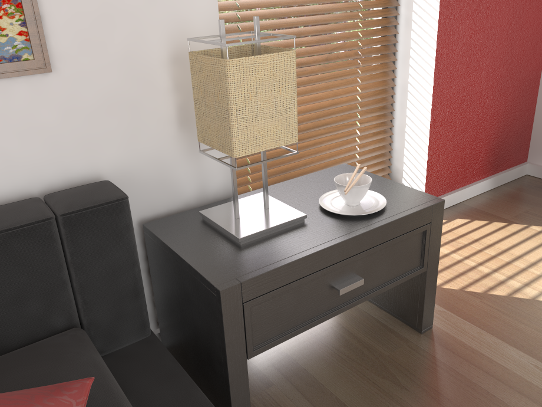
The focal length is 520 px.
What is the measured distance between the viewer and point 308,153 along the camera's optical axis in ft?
6.69

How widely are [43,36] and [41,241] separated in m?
0.43

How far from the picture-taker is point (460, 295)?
5.65 ft

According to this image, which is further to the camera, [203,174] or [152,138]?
[203,174]

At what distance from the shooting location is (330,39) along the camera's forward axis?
6.31 feet

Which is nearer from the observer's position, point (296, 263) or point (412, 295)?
point (296, 263)

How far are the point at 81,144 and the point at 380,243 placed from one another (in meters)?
0.76

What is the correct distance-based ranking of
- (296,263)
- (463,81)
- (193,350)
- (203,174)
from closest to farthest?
(296,263), (193,350), (203,174), (463,81)

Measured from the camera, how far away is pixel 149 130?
1331mm

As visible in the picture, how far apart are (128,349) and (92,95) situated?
61 centimetres

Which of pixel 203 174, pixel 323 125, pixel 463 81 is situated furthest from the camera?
pixel 463 81

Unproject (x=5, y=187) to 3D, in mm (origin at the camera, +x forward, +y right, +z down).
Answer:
(1176, -594, -35)

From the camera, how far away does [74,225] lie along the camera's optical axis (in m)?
1.10

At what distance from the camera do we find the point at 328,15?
190 cm

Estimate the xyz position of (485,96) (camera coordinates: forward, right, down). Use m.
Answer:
(2.29, 0.94, -0.47)

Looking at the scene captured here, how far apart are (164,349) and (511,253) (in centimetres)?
137

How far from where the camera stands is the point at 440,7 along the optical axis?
1.96 metres

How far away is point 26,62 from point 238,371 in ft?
2.64

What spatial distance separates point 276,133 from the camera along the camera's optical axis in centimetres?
119

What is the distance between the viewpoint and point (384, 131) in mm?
2256

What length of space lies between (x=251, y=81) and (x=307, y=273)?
0.44 metres

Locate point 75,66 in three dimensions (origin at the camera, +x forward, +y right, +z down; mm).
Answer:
(1183, -441, -308)

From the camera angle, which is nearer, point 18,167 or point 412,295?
point 18,167
